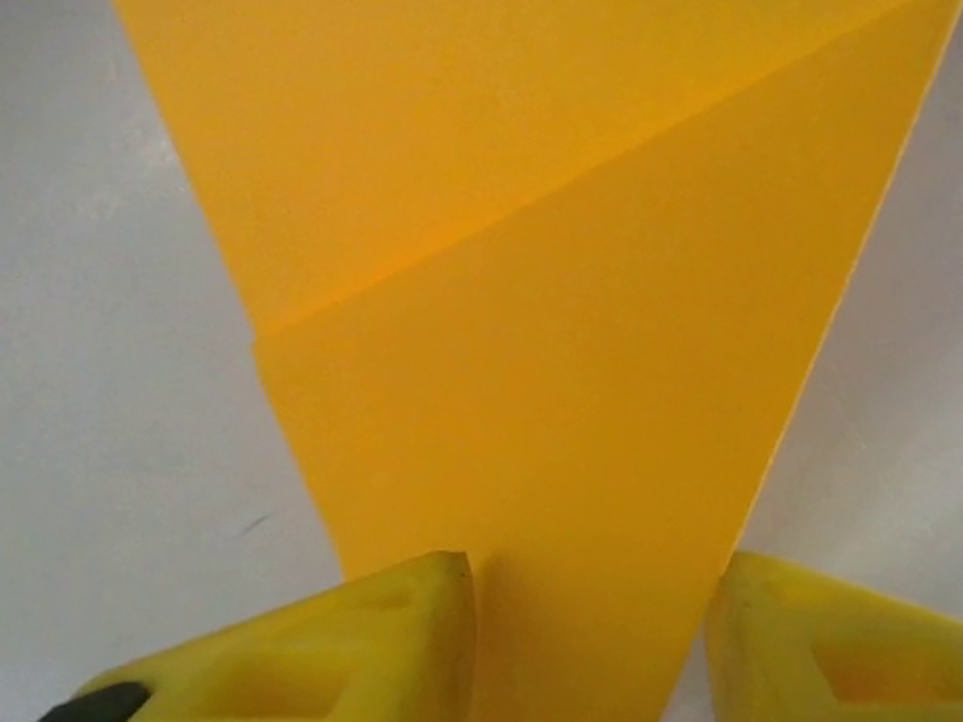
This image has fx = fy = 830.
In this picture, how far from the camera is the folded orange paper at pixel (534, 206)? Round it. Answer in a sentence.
That's 11 cm.
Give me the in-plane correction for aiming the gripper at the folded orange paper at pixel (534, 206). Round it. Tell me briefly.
Roughly 1 cm to the left and 4 cm up.
